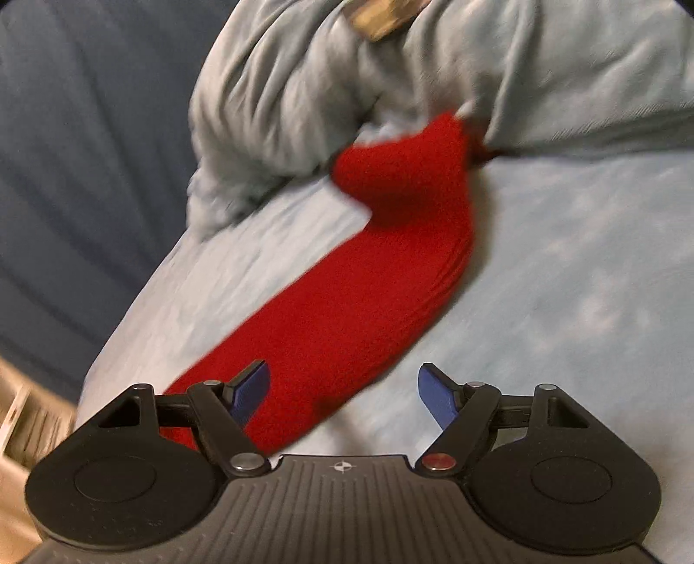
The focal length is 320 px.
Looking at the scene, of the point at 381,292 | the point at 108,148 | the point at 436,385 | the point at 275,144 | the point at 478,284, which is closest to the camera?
the point at 436,385

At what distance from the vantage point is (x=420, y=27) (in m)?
0.178

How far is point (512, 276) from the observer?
0.593 feet

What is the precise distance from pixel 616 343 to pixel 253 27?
1.573ft

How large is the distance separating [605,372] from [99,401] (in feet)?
3.308

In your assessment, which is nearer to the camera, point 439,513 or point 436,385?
point 439,513

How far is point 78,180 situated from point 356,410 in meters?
1.213

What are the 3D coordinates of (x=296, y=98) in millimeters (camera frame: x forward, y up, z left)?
(335, 238, 58)

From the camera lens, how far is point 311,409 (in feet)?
0.704

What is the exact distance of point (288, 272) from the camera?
1.213 ft

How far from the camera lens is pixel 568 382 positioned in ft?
0.410

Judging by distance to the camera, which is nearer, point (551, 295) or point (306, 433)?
point (551, 295)

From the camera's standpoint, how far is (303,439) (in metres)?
0.208

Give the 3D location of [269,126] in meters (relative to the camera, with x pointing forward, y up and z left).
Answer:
(0.388, 0.229, 0.103)

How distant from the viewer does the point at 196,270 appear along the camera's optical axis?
66.8 cm

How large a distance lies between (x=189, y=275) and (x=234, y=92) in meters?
0.447

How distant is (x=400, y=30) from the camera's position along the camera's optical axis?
0.668ft

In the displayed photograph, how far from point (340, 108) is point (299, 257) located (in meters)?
0.180

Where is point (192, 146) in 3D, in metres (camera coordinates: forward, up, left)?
(0.993, 0.543, 0.554)

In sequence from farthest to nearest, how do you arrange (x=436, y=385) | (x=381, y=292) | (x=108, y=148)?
(x=108, y=148)
(x=381, y=292)
(x=436, y=385)

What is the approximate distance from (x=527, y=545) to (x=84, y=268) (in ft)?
4.295

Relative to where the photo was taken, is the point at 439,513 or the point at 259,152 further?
the point at 259,152

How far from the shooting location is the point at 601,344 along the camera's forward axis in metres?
0.122
